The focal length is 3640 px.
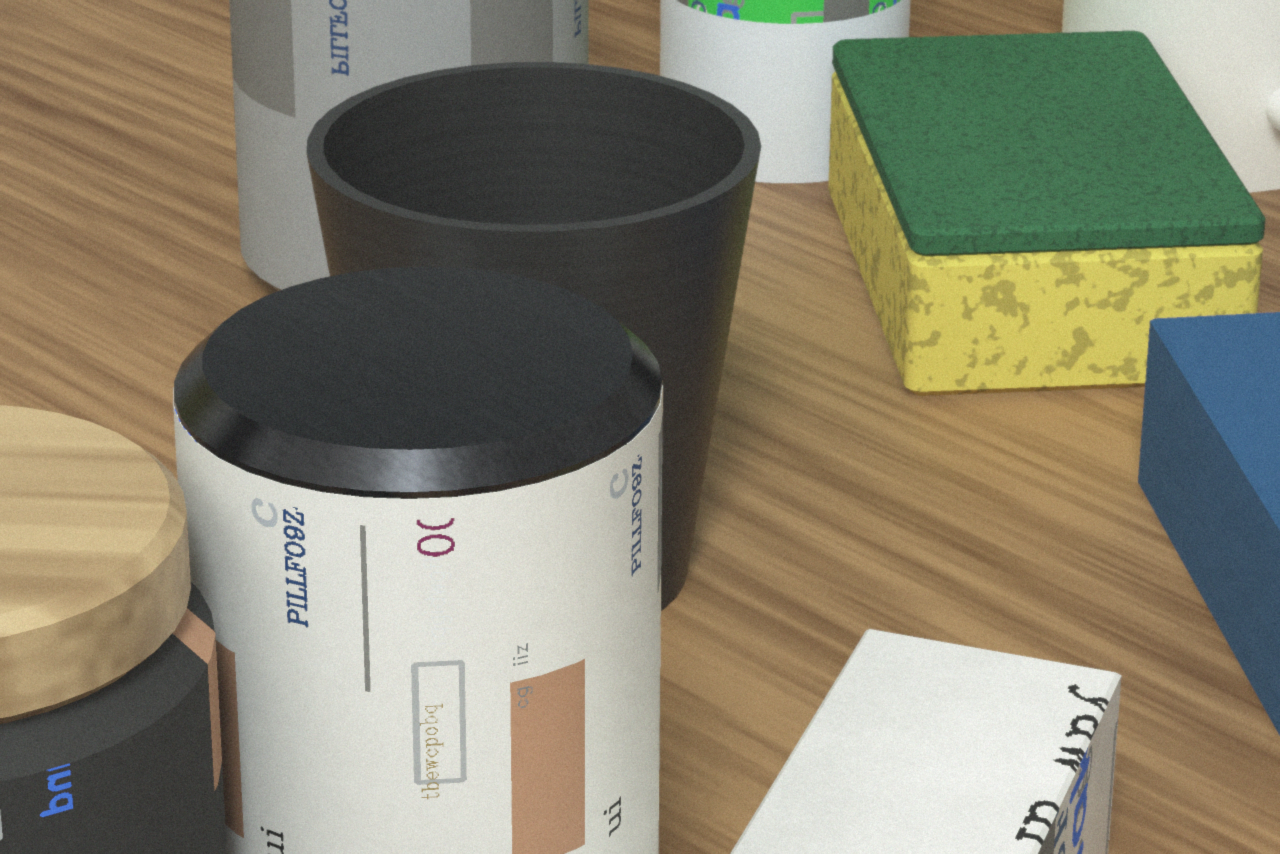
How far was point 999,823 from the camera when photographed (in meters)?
0.54

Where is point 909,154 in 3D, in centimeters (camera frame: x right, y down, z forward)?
(5.8, -5.8, 78.0)

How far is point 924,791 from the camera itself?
0.55 metres

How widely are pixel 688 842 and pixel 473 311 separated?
5.42 inches

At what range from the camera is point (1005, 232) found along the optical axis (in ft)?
2.44

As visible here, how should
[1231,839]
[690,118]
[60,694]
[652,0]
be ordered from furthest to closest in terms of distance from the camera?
[652,0]
[690,118]
[1231,839]
[60,694]

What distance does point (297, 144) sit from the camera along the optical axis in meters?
0.77

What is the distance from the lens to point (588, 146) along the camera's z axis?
69.1 cm

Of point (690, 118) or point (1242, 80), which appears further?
point (1242, 80)

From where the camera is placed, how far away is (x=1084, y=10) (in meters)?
0.86

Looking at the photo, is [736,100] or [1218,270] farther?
[736,100]

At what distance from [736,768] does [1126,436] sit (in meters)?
0.15

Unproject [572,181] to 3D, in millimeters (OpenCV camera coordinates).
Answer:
(-13, -47, 694)

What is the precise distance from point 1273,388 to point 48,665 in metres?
0.31

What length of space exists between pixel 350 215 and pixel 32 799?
0.21 meters

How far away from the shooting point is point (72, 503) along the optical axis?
461mm

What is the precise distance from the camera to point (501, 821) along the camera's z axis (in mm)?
488

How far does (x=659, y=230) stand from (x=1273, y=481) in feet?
0.39

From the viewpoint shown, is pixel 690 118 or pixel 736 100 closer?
pixel 690 118

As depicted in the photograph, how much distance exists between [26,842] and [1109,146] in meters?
0.40

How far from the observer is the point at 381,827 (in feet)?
1.59

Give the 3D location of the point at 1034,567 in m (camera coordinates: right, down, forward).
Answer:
(0.075, 0.027, 0.694)

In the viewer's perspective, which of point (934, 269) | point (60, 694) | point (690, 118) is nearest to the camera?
point (60, 694)
